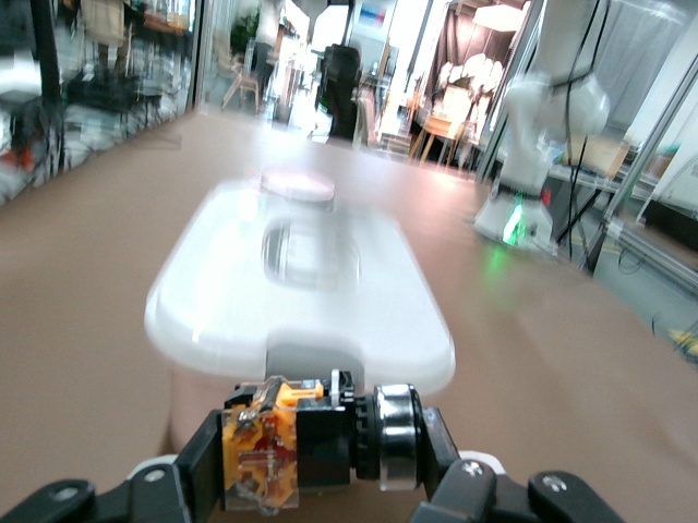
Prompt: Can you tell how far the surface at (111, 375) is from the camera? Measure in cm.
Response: I'd estimate 42 cm.

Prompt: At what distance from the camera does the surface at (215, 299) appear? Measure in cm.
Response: Looks like 31 cm.

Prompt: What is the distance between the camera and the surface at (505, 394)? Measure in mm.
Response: I'd say 551 mm.

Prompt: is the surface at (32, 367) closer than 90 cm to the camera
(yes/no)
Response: yes

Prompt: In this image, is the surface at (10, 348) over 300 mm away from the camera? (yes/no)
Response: yes

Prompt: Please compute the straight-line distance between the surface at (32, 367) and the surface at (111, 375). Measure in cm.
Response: Roughly 7 cm in a straight line.

